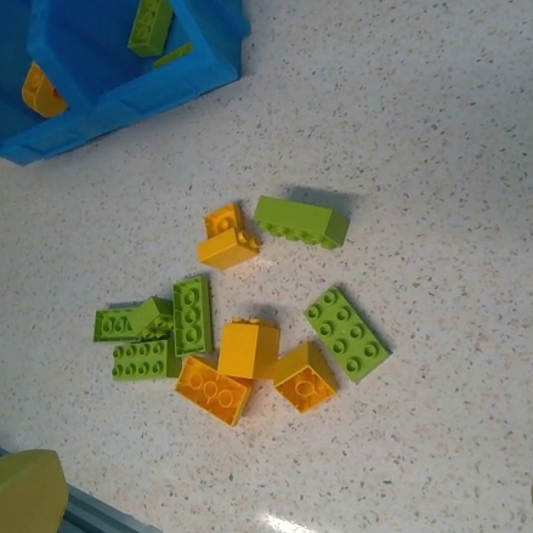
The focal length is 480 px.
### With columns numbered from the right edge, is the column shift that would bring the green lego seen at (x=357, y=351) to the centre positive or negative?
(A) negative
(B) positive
B

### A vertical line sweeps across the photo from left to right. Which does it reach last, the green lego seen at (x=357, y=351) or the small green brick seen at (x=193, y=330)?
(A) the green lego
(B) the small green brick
A

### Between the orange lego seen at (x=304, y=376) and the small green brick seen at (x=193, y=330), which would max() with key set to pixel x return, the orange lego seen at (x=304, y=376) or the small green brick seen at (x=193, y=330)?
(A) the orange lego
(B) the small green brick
A

